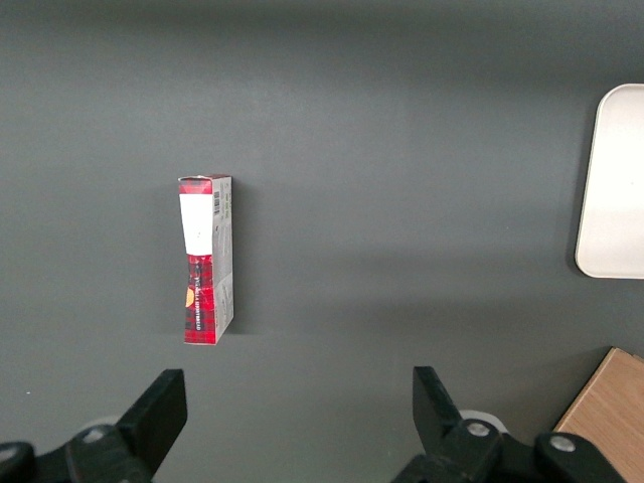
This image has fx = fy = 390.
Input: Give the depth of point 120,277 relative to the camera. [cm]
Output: Roughly 54.1 cm.
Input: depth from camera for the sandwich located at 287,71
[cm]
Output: Not in view.
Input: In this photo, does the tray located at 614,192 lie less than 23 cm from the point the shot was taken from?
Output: No.
